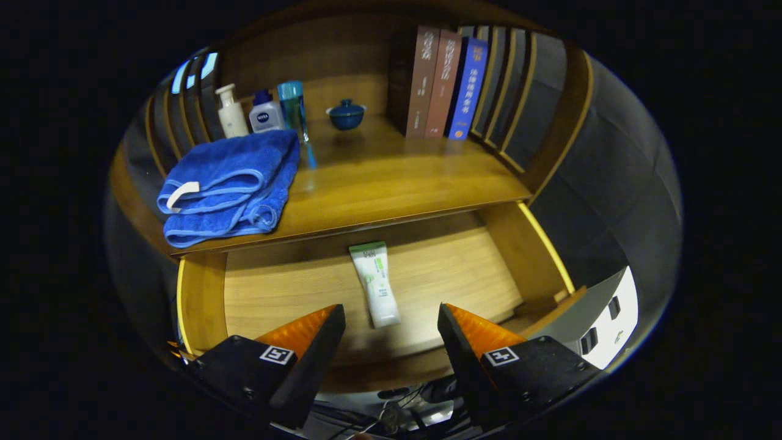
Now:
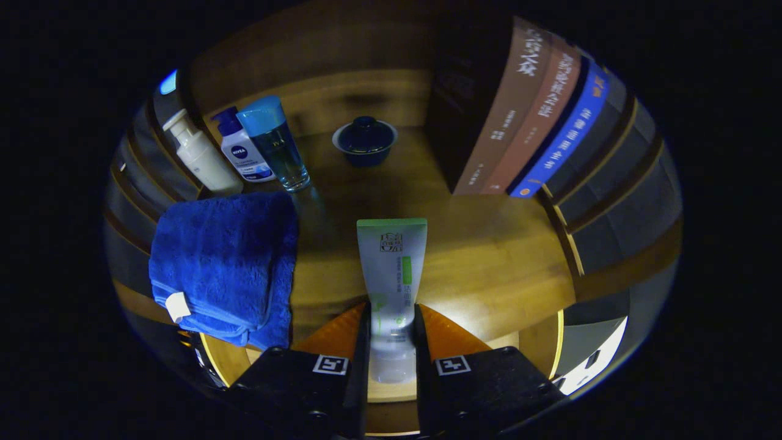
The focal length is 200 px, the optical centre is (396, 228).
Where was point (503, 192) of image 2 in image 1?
[442, 135]
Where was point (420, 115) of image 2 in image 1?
[382, 105]
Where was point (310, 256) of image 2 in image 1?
[308, 169]
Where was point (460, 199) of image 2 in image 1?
[412, 140]
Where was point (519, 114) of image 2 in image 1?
[429, 78]
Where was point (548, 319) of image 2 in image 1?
[508, 202]
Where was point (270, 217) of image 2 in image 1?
[289, 136]
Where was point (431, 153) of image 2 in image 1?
[390, 124]
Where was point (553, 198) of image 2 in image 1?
[482, 136]
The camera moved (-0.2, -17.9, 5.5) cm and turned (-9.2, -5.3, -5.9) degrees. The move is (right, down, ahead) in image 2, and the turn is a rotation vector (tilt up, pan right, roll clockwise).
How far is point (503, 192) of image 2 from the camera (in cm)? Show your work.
Match in image 1: (442, 135)
Lens distortion: too large to triangulate
Estimated depth ≈ 23.4 cm
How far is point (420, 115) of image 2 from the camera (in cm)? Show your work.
Match in image 1: (382, 105)
Lens distortion: too large to triangulate
Estimated depth ≈ 27.0 cm
